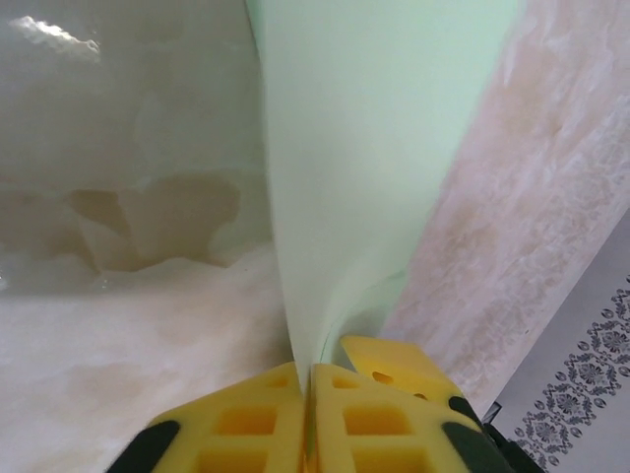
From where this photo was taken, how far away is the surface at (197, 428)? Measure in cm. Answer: 6.3
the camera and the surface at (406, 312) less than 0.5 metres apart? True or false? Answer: true
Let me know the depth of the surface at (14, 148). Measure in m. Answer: 0.068
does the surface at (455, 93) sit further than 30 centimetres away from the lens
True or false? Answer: false
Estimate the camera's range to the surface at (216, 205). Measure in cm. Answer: 10.1
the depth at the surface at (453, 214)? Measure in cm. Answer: 18.6
